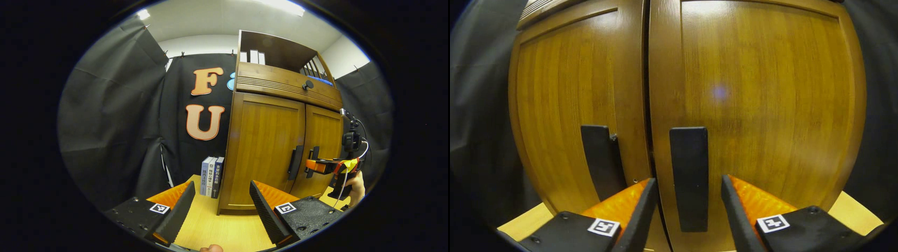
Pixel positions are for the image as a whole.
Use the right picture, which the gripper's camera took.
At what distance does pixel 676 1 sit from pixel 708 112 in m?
0.143

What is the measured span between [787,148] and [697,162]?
10.7cm

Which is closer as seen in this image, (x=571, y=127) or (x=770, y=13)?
(x=770, y=13)

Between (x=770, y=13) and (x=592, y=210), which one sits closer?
(x=592, y=210)

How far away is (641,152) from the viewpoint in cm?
18.8

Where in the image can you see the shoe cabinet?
(684, 70)

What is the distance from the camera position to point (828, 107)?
0.455 ft

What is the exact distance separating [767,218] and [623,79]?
0.185 metres

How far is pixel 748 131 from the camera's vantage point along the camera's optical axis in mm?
165

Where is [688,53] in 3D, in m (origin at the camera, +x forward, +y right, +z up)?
(0.155, 0.014, 0.081)

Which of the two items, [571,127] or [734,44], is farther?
[571,127]

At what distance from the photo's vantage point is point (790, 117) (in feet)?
0.499

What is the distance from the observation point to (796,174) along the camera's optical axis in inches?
6.55

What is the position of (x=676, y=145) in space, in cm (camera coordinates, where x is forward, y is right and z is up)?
(14.9, 0.2, -2.0)

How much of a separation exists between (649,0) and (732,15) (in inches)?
3.92

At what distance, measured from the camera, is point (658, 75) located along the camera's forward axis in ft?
0.540

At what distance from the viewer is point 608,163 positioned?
0.520 ft

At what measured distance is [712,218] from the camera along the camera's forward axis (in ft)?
0.659
